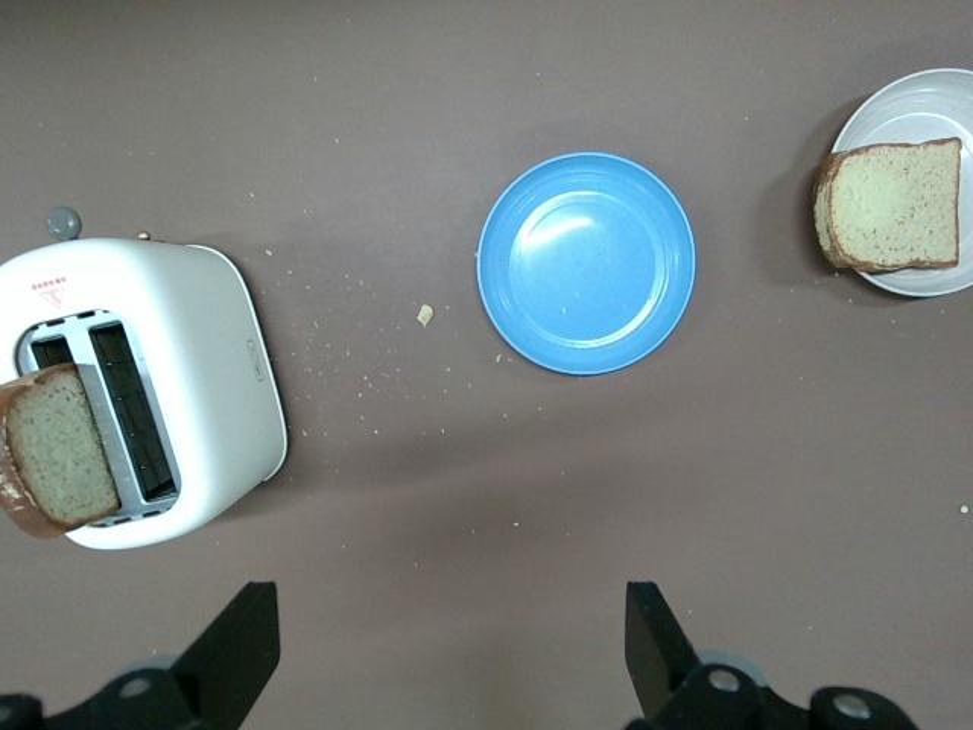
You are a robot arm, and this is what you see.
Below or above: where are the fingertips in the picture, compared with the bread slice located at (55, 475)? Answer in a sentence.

In the picture, the fingertips are below the bread slice located at (55, 475).

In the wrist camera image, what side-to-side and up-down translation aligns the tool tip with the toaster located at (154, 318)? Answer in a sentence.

In the plane normal to the approach direction, the tool must move to align with the toaster by 0.221 meters to the left and 0.077 meters up.

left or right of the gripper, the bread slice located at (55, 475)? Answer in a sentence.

For alignment with the bread slice located at (55, 475), the direction of travel is left.

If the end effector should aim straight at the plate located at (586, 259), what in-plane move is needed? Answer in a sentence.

In its own frame, the gripper should go toward the plate located at (586, 259) by 0.097 meters to the right and 0.132 meters up.

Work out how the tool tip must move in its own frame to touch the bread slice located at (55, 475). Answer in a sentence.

Shift 0.267 meters to the left, 0.022 meters down and 0.205 meters forward.

